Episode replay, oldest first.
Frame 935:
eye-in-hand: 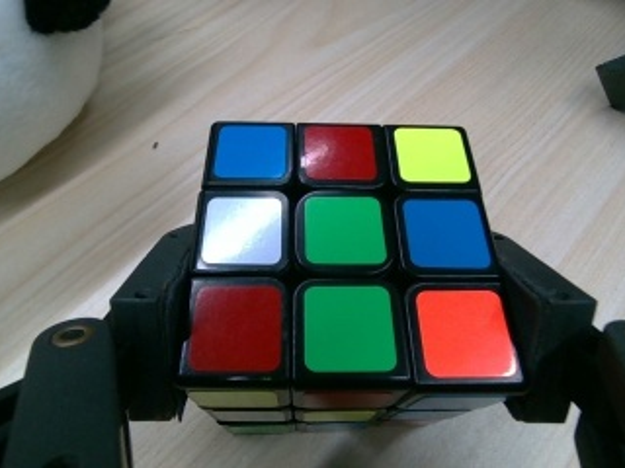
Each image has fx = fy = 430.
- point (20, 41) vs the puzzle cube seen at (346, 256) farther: point (20, 41)
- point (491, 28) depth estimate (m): 0.21
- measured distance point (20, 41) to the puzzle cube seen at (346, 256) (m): 0.10
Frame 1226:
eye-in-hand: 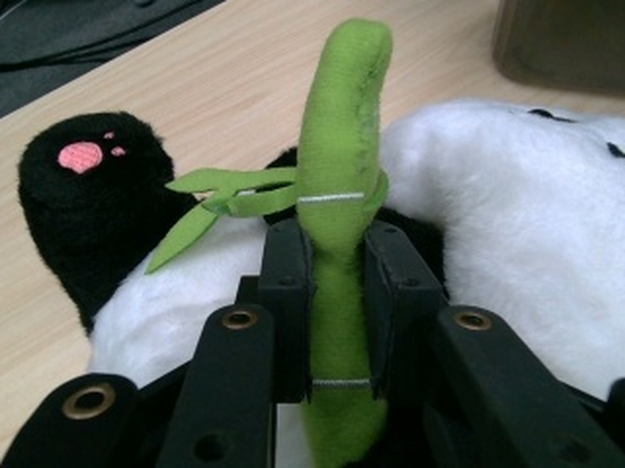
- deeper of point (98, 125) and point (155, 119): point (155, 119)
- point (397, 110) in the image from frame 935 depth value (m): 0.18
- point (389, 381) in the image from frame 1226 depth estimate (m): 0.08
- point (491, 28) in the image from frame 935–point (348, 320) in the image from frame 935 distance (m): 0.20
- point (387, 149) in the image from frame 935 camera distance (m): 0.08
